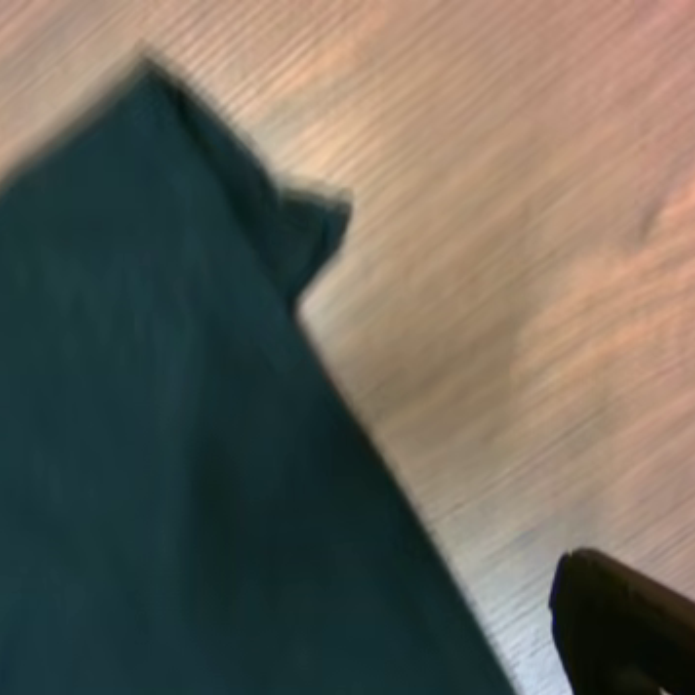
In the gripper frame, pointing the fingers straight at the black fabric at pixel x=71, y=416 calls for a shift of 8 cm to the left and 6 cm down.
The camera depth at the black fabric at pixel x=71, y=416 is 26 cm.
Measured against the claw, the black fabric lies left.
